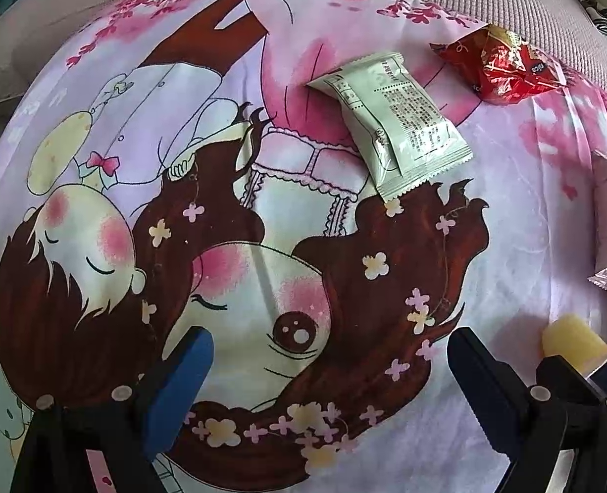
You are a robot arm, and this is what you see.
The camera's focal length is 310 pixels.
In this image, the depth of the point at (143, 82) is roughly 15.6 cm.
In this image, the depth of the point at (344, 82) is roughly 14.0 cm.
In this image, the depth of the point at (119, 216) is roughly 13.9 cm.
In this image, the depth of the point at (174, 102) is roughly 15.1 cm.
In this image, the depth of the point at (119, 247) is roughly 13.8 cm.
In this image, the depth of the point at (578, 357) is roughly 9.4 cm.
